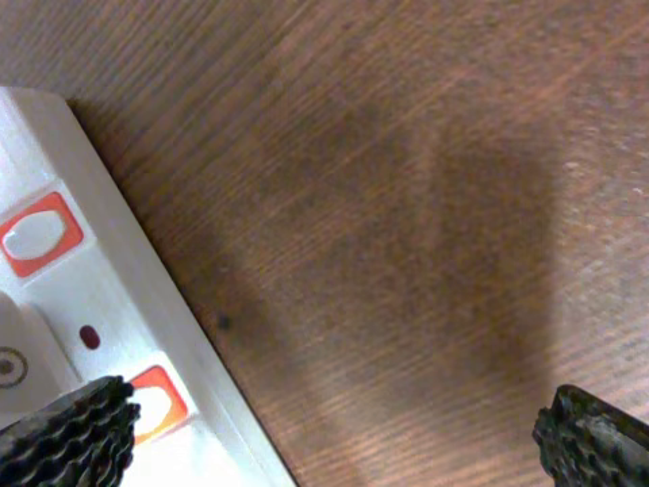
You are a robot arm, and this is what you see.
Input: The spot at pixel <81, 277> is how far from the spot at pixel <545, 62>? I need it in millimeters.
Output: Roughly 126 millimetres.
Input: Which of the spot at pixel <53, 426> or the spot at pixel <507, 26> is the shorter distance from the camera?
Output: The spot at pixel <53, 426>.
Input: is the spot at pixel <81, 277> behind the spot at pixel <545, 62> depth-wise
Yes or no?
Output: Yes
Input: How far off is the spot at pixel <507, 26> from the spot at pixel <53, 371>? I need it in millimeters.
Output: Around 135 millimetres.
